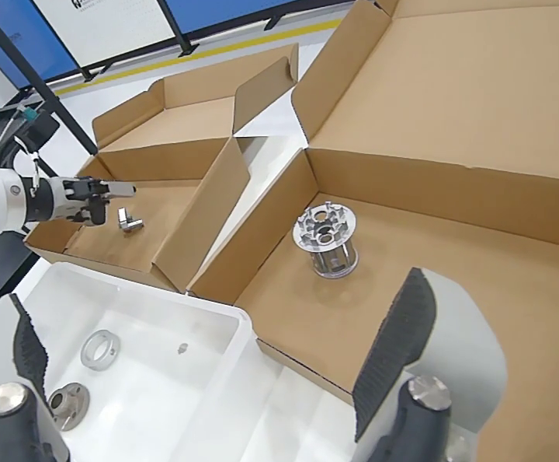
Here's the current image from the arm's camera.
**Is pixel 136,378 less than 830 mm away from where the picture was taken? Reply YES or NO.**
YES

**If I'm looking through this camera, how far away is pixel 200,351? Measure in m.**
0.373 m

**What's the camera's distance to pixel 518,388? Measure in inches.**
10.4 in

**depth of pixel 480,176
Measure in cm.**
32.0 cm

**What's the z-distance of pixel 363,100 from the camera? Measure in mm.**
409 mm

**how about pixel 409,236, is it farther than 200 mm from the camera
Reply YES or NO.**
YES

